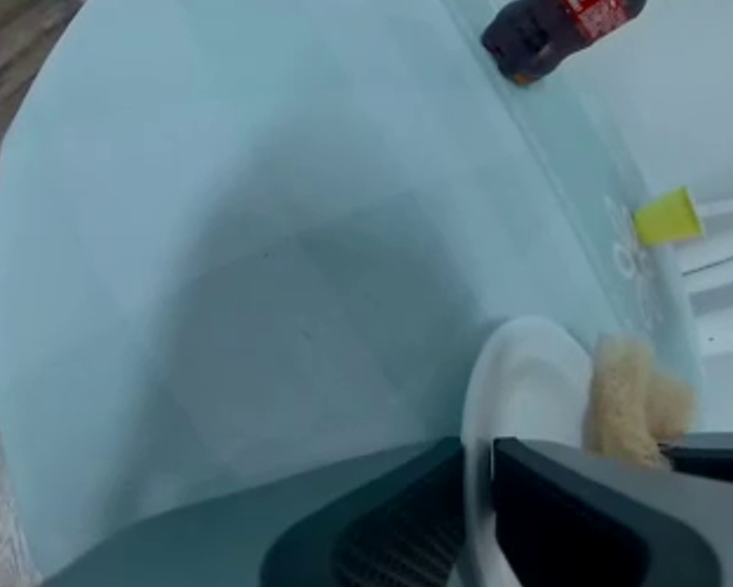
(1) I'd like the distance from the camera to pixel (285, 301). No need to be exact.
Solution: It's 0.09 meters away.
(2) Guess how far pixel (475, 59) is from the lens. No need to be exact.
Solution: It's about 0.21 meters away.
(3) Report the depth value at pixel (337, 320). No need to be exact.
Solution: Estimated at 0.10 meters.
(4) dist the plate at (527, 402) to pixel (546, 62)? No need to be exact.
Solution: About 0.24 meters apart.
